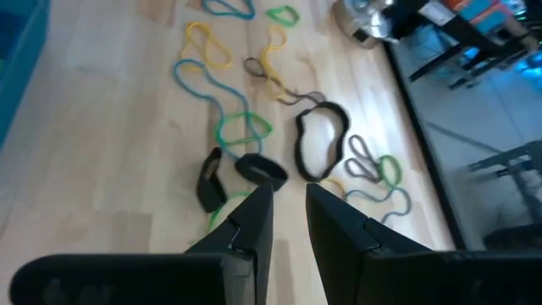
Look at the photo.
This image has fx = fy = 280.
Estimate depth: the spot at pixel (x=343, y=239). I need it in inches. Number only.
2.6
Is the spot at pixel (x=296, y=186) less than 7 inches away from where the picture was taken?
no
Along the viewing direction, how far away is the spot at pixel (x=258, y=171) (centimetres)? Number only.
27.8
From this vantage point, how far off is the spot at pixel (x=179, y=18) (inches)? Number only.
13.0
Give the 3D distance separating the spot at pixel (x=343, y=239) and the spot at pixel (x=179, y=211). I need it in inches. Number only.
7.7
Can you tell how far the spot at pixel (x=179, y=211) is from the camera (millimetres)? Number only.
236
